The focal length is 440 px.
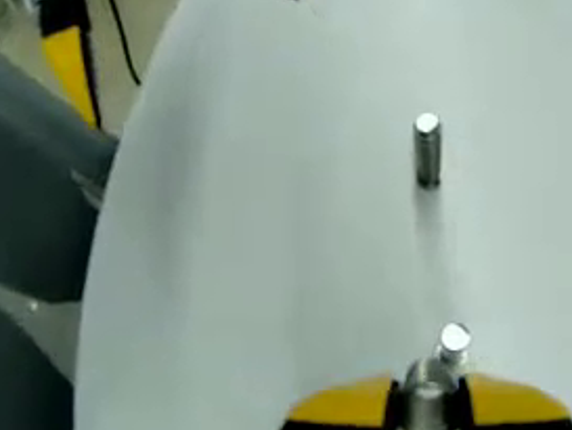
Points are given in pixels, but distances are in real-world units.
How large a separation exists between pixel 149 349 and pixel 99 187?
0.165 metres

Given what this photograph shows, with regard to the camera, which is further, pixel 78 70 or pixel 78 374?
pixel 78 374

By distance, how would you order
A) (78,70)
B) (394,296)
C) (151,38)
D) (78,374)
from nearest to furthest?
(78,70) < (394,296) < (78,374) < (151,38)

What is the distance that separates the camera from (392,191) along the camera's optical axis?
268mm

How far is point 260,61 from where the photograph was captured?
1.177ft

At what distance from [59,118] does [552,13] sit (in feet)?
1.408

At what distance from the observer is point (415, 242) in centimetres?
24.9

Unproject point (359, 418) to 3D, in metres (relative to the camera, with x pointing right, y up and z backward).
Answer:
(0.013, -0.043, -0.087)

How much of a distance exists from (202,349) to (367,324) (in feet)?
0.337

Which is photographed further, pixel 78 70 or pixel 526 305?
pixel 526 305

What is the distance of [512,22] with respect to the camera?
305 mm

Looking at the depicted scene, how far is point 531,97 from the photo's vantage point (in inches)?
10.55

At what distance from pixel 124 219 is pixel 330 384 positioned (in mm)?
194

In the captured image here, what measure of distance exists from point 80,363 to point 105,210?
0.118m

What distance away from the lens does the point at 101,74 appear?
1.863 metres

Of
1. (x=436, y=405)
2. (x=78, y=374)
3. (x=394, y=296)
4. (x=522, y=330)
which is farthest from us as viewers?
(x=78, y=374)

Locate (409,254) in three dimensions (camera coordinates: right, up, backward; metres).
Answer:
(0.070, -0.024, -0.247)

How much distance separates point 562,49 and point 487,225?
0.567ft

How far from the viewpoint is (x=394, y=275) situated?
0.244 meters

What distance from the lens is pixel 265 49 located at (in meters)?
0.366

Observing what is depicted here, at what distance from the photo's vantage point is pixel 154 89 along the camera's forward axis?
15.18 inches

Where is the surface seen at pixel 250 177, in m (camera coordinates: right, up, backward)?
(-0.025, 0.025, -0.306)

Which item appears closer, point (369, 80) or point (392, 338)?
point (392, 338)
